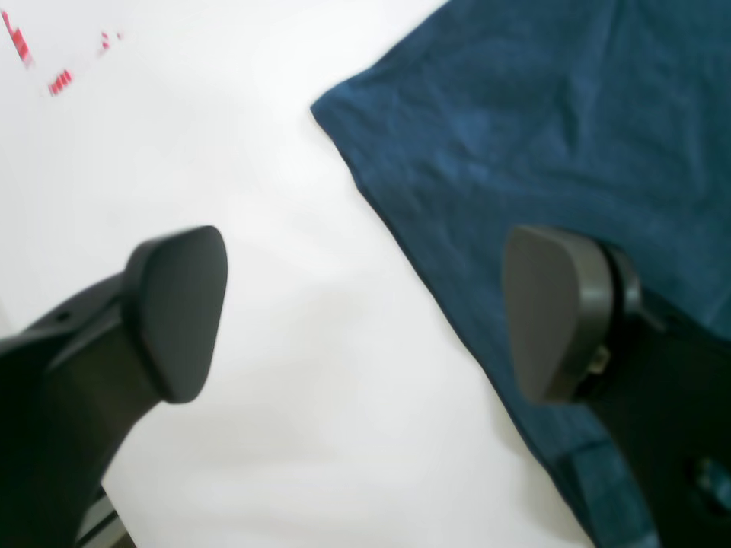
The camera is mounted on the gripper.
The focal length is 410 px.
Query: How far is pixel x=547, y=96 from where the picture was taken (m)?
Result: 0.151 metres
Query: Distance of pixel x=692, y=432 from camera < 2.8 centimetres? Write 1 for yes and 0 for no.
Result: 0
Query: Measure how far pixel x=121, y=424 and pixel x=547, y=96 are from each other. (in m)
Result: 0.163 metres
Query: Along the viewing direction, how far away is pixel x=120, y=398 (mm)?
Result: 73 millimetres
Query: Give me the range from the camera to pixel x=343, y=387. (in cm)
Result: 21.9 centimetres
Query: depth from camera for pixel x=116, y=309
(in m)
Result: 0.073 metres
